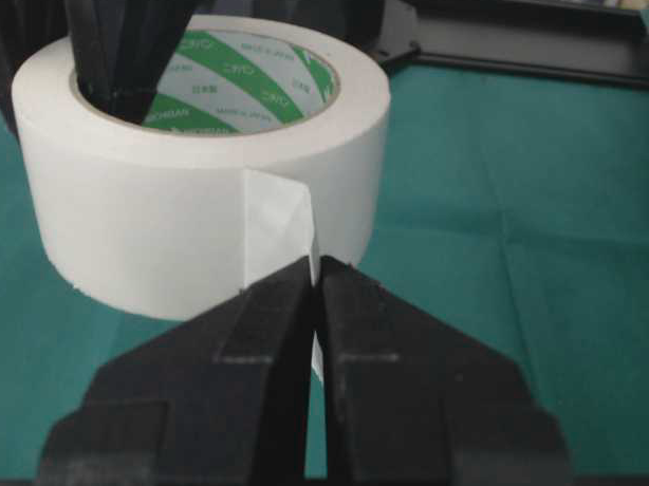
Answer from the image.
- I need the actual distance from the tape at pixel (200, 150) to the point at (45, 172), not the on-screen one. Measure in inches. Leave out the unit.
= 1.6
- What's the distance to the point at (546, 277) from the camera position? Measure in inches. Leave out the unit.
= 17.7
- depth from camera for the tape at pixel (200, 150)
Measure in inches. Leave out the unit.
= 6.1
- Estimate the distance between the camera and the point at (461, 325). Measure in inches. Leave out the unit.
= 16.1
